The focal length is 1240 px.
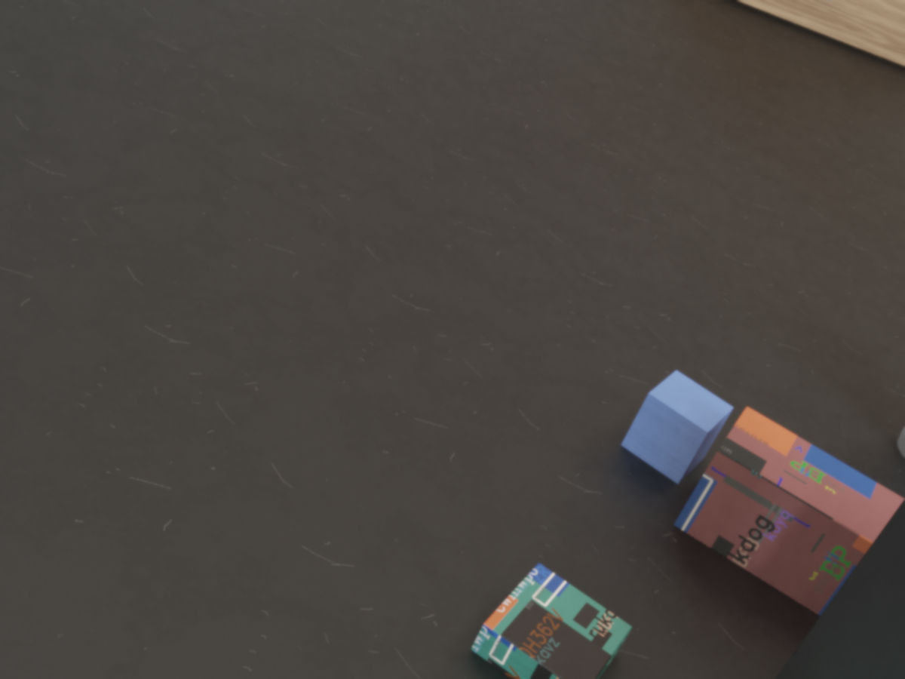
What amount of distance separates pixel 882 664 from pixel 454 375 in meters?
0.415

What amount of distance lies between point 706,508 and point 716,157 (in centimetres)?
73.7

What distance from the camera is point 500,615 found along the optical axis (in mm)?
716

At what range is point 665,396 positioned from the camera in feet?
3.007

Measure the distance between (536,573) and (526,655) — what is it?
0.067m

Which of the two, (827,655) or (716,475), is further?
(716,475)

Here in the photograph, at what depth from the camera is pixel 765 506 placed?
84.1 centimetres

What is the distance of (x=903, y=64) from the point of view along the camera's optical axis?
214.4 cm

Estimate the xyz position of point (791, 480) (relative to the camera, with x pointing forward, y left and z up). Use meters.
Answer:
(0.842, -0.229, -0.095)

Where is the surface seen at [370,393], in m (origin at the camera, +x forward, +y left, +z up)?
(0.887, 0.058, -0.038)

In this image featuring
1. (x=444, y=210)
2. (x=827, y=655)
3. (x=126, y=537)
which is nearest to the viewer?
(x=827, y=655)

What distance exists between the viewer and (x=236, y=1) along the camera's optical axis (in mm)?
1395

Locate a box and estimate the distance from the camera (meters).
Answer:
(550,631), 0.719 meters

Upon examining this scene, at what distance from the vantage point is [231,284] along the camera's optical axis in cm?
93.9

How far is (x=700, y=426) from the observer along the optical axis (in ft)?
2.950

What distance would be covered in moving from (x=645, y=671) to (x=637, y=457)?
0.703 feet

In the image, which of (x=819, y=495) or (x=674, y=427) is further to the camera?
(x=674, y=427)

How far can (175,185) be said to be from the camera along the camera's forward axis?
3.375ft
